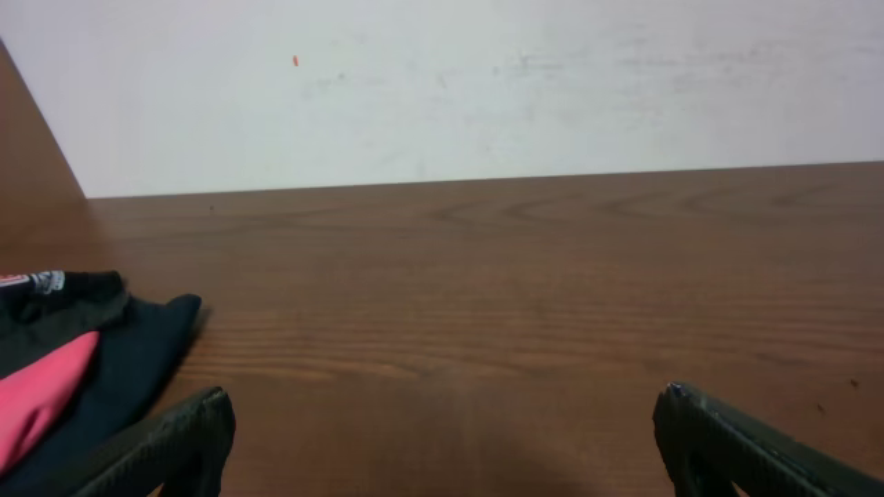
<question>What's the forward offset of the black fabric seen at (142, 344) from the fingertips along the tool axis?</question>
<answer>190 millimeters.</answer>
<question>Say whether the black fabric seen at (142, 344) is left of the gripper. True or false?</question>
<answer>True.</answer>
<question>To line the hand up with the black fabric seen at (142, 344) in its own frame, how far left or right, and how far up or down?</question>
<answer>221 millimeters to the left, 134 millimeters down.</answer>
